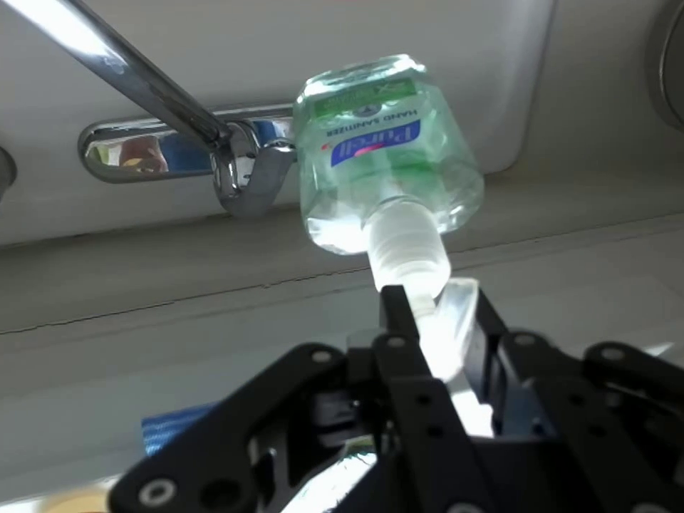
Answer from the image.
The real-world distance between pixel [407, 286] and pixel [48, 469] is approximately 28.1 centimeters.
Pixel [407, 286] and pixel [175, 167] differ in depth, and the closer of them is pixel [407, 286].
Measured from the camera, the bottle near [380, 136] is 20.5 centimeters away.
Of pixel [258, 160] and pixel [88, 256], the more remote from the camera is pixel [88, 256].
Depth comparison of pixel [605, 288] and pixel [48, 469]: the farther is pixel [605, 288].
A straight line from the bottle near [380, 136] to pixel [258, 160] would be 12.9 centimeters long.
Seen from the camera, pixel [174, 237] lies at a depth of 50.6 centimeters.
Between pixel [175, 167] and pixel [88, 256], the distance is 11.8 centimeters.
